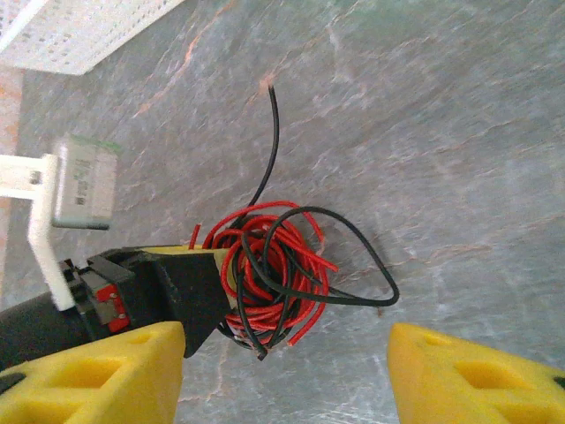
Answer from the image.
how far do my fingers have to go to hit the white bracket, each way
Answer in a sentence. Reaching the white bracket means the fingers travel 4.5 inches left, 0.7 inches up and 2.8 inches forward.
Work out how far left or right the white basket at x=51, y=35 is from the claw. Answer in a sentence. The horizontal offset in the image from the tool tip to the white basket is 9.2 inches left.
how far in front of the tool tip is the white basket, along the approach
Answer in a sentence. Measured along the approach axis, the fingertips are short of the white basket by 12.4 inches.
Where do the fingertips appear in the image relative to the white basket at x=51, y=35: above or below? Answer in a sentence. In the image, the fingertips are below the white basket at x=51, y=35.
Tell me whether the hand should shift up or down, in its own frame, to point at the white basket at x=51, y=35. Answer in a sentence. For pointing at the white basket at x=51, y=35, the required vertical shift in the end effector's frame is up.
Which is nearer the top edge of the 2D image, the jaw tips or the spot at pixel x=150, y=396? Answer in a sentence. The jaw tips are nearer the top of the 2D image than the spot at pixel x=150, y=396.
